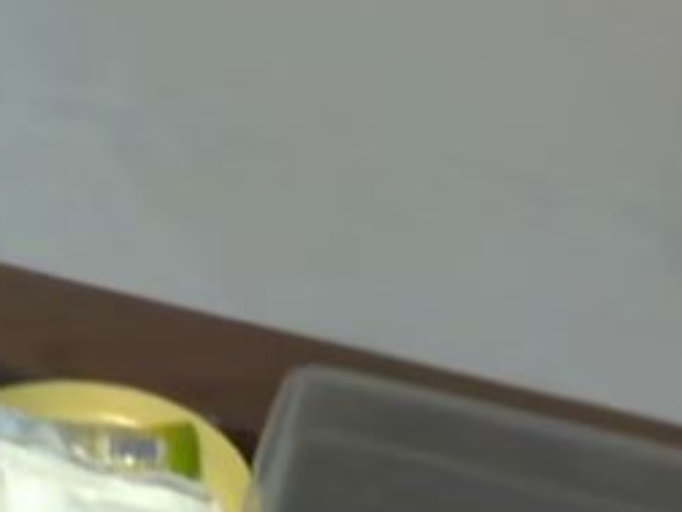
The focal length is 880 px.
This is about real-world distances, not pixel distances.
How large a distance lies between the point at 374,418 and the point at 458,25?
27.8 centimetres

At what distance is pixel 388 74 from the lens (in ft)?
1.938

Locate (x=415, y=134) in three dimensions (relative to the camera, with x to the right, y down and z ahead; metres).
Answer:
(0.047, -0.081, 0.602)

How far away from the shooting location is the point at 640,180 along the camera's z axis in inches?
23.46

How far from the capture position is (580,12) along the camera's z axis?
566 millimetres

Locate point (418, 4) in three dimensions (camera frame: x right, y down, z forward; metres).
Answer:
(0.046, -0.159, 0.575)

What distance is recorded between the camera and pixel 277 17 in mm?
586

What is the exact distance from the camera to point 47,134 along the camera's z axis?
0.633m

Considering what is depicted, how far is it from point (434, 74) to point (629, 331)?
0.726 feet

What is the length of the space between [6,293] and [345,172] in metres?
0.267

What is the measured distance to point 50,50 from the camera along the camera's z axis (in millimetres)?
611

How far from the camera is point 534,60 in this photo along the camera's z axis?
578 millimetres

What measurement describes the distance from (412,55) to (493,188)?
4.07 inches

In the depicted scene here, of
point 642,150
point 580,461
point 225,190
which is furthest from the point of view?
point 225,190

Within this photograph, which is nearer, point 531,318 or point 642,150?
point 642,150

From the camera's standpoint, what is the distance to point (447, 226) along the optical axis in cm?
62.1

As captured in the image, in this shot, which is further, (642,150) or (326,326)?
(326,326)

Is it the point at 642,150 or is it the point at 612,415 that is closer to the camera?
the point at 642,150

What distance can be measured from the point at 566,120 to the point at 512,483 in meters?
0.259

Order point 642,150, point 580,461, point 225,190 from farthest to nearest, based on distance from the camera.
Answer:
point 225,190 → point 642,150 → point 580,461

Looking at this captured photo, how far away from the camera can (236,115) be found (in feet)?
2.005

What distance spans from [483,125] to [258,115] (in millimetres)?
150

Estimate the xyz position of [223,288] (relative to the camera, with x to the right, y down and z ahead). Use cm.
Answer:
(-9.0, 2.5, 65.8)
